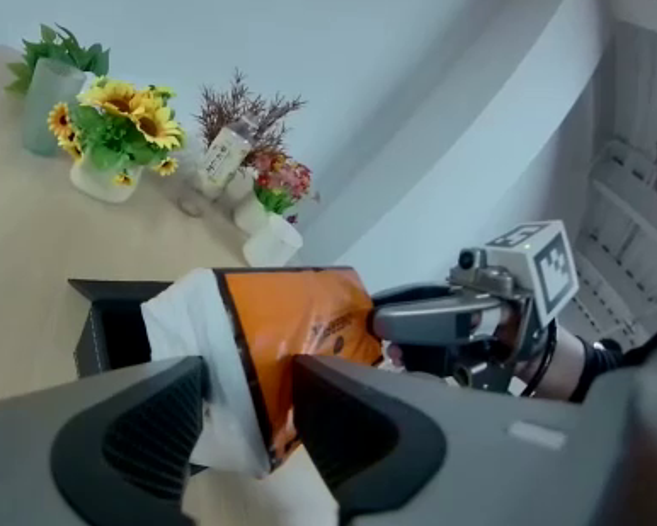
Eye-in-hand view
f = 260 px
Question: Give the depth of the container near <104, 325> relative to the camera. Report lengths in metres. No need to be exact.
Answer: Its depth is about 0.13 metres.

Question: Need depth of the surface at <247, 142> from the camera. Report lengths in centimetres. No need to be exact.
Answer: Looks like 39 centimetres.

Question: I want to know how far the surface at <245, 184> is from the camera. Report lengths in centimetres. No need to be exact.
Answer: Approximately 59 centimetres.

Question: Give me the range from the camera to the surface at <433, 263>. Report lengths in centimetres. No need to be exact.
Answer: That's 127 centimetres.

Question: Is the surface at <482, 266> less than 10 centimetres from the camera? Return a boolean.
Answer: False

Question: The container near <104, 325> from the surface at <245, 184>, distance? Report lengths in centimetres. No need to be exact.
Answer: Somewhere around 52 centimetres.

